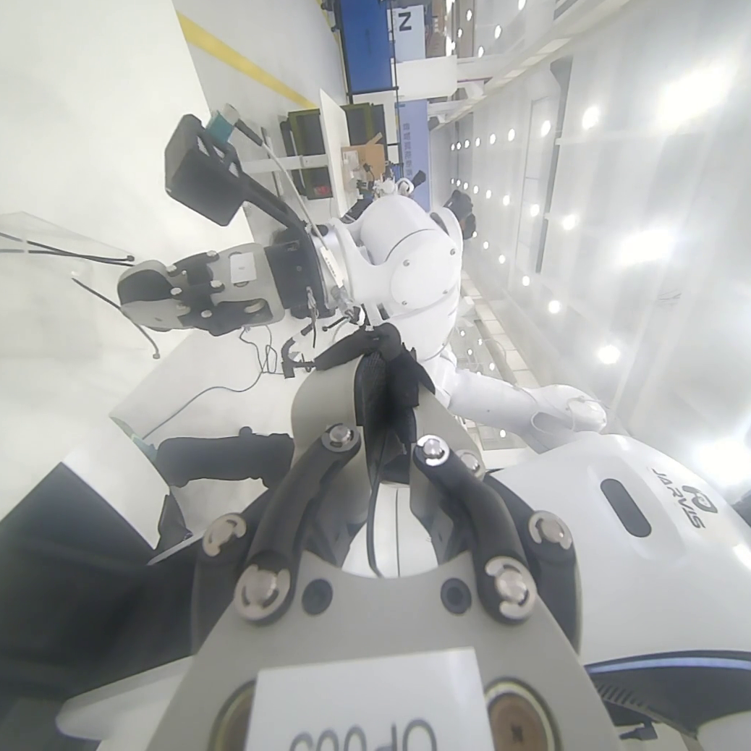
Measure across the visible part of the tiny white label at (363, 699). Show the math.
Actual size ≈ 3.4 cm
Opposite edges: (255, 699), (483, 699)
Apparent size = 483 − 255 = 228 px
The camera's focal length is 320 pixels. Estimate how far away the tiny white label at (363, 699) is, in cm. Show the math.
Depth = focal length × actual size ÷ apparent size = 320 × 3.4 ÷ 228 = 4.8 cm
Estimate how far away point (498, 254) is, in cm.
680.1
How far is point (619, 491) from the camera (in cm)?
38.2
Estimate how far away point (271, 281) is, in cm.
26.7
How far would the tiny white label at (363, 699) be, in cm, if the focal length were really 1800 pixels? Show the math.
Depth = focal length × actual size ÷ apparent size = 1800 × 3.4 ÷ 228 = 26.8 cm
